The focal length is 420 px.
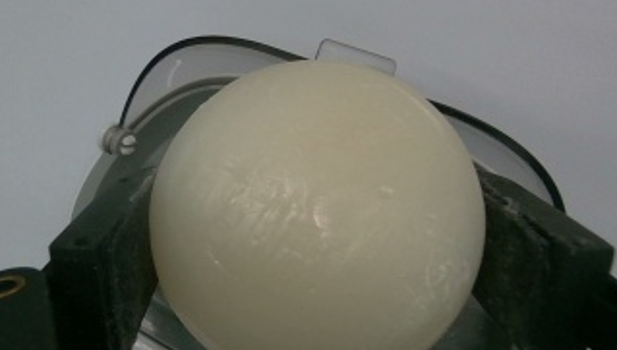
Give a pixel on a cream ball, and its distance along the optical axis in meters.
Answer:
(318,229), 0.072 meters

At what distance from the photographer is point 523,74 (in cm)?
17.1

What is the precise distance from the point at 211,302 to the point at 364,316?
27 millimetres

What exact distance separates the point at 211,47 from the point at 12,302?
0.291ft

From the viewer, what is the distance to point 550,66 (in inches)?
6.73

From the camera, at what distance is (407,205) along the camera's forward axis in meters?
0.076

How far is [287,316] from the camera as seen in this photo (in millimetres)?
71

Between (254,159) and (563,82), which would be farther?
(563,82)

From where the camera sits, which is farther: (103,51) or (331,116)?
(103,51)

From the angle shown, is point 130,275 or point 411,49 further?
point 411,49

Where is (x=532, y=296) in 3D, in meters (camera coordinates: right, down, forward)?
(0.038, 0.021, 0.075)

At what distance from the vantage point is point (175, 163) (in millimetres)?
81

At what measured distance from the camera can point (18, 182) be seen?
0.583 feet

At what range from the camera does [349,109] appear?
8.1 centimetres

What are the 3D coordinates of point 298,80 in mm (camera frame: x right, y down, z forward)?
(-2, -19, 84)

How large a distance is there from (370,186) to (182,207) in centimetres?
3.5

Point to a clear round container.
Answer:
(153, 86)

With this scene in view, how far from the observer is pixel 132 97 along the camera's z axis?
0.127 m
